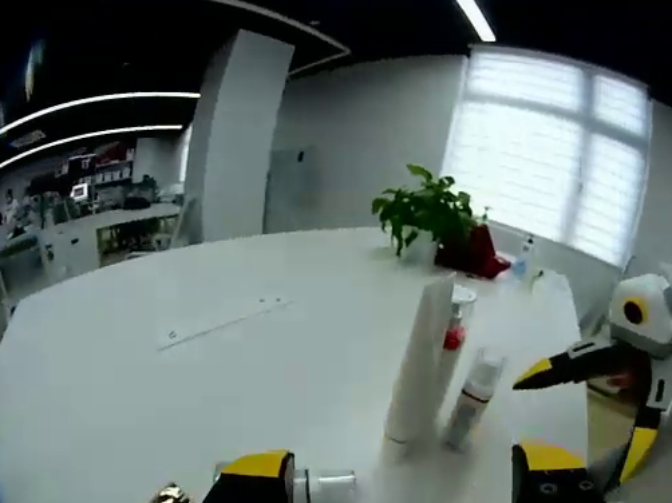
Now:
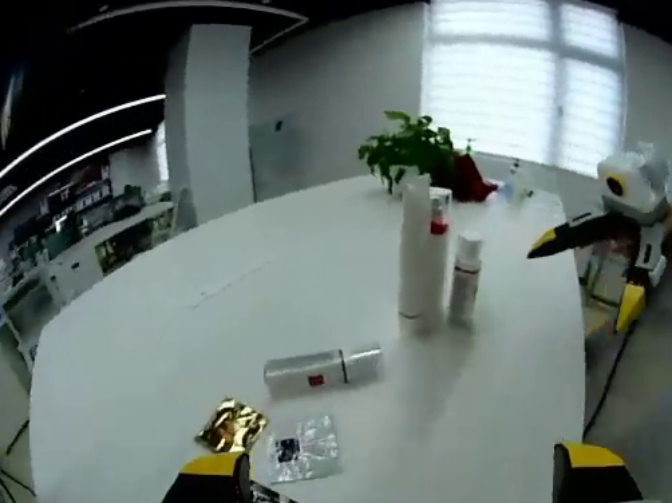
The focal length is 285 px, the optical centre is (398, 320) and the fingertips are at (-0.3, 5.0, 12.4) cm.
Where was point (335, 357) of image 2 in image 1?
[298, 480]
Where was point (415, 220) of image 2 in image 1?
[429, 328]
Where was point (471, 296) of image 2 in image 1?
[475, 425]
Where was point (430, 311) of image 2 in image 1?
[424, 433]
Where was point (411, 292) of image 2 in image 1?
[406, 414]
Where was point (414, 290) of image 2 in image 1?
[409, 413]
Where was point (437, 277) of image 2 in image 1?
[439, 394]
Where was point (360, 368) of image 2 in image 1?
[327, 495]
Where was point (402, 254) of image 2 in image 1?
[404, 367]
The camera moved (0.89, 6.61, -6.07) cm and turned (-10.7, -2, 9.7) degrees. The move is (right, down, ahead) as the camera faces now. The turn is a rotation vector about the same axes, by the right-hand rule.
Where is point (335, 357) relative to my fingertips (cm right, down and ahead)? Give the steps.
Same point in image 1: (298, 480)
Lens distortion: too large to triangulate
Depth ~ 27.6 cm
Right of the camera ~ -6.2 cm
Down from the camera ~ 3.8 cm
From the fingertips = (right, down, depth) - fingertips = (-6.2, 3.8, 27.6) - (-0.3, 5.0, 12.4) = (-5.9, -1.2, 15.2) cm
Between the fingers? no
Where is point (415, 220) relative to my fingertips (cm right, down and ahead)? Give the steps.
Same point in image 1: (429, 328)
Lens distortion: too large to triangulate
Depth ~ 25.8 cm
Right of the camera ~ 1.6 cm
Down from the camera ~ -9.5 cm
From the fingertips = (right, down, depth) - fingertips = (1.6, -9.5, 25.8) - (-0.3, 5.0, 12.4) = (1.9, -14.5, 13.4) cm
Between the fingers? no
